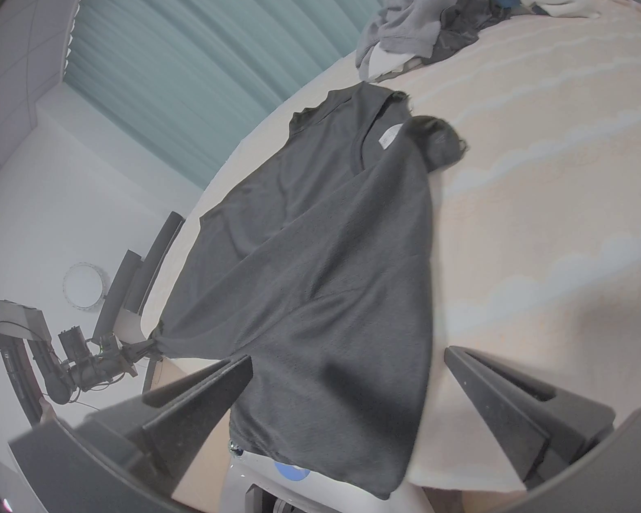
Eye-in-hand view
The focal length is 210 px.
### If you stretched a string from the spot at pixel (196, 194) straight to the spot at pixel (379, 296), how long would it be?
It comes to 2877 mm.

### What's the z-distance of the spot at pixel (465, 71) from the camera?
I'd estimate 157 mm.

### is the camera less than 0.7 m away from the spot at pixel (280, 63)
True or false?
False

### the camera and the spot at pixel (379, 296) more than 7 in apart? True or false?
False

